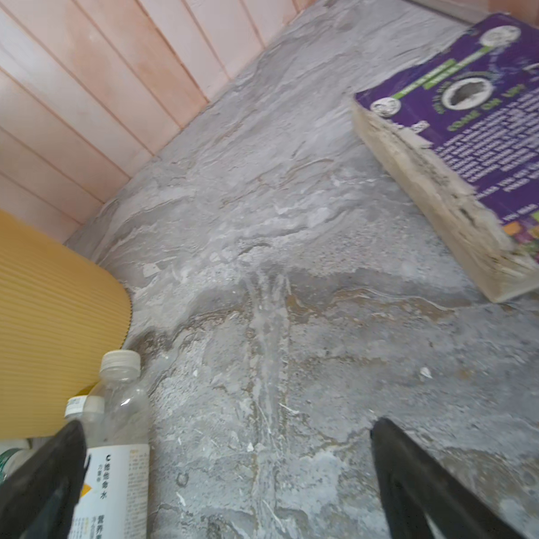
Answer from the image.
In this image, the book located at [525, 141] sits on the gripper's right.
The forward offset of the book located at [525, 141] from the gripper's fingertips along the tool axis is 14.4 cm.
For the fingers to point right at the book located at [525, 141], the wrist-cam view says move up.
